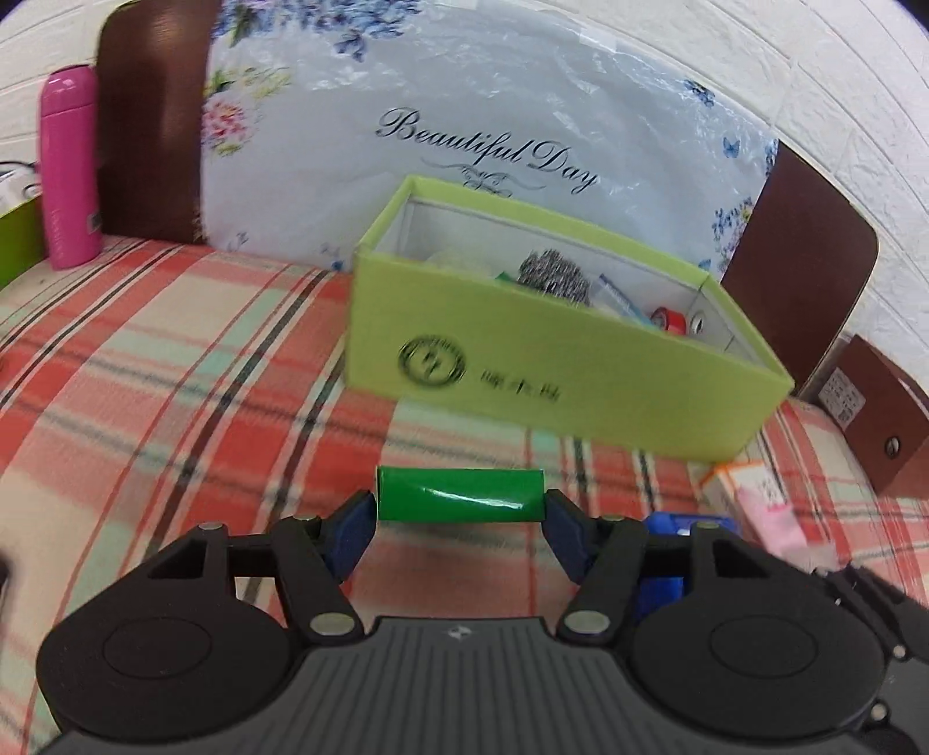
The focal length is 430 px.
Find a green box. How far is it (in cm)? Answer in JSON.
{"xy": [459, 495], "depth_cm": 14.5}
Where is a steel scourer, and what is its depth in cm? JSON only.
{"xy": [555, 276], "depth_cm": 26.8}
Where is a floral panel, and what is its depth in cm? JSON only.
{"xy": [465, 117], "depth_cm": 27.4}
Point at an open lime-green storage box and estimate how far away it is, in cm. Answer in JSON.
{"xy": [552, 372], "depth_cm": 22.7}
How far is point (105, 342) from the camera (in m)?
0.215
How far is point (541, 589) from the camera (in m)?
0.183
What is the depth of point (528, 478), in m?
0.149
